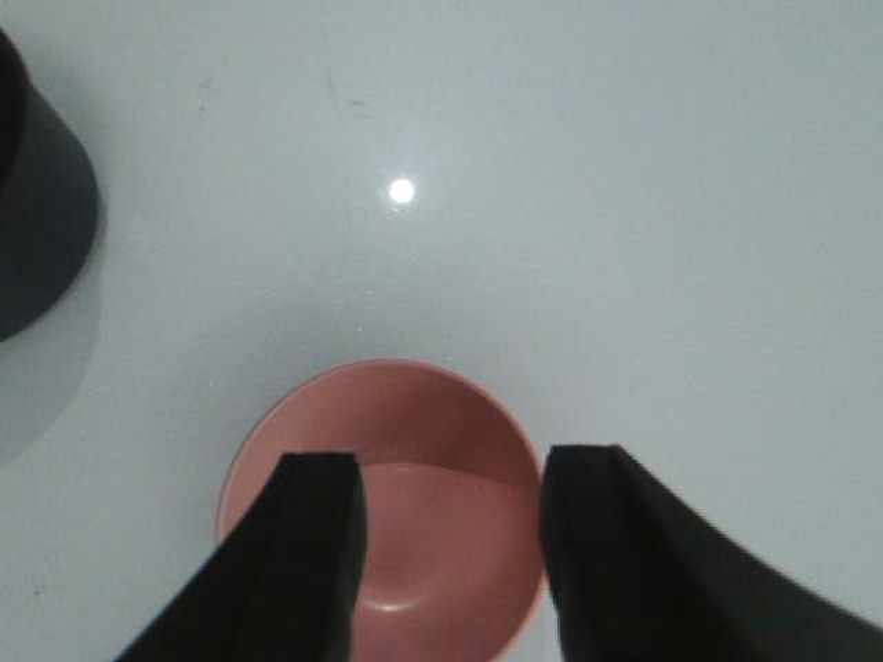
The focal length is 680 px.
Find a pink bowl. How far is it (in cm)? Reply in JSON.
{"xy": [451, 575], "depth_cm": 30.3}
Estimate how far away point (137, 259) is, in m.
0.367
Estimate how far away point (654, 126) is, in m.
0.401
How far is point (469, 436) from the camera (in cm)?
30.8
